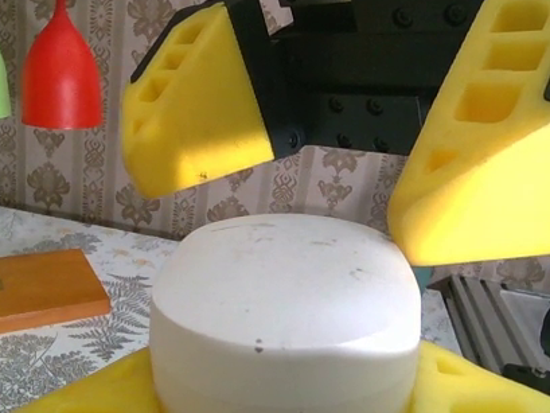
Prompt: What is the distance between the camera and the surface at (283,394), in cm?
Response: About 6.1 centimeters.

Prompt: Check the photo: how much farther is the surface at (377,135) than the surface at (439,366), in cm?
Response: About 10.4 centimeters.

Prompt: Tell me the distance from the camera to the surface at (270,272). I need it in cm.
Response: About 7.6 centimeters.

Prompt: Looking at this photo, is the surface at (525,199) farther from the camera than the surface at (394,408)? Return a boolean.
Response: True

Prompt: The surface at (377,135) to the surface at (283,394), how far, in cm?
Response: About 13.5 centimeters.

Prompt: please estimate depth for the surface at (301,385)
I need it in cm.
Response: About 6.1 centimeters.

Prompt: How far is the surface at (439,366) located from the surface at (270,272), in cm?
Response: About 2.9 centimeters.

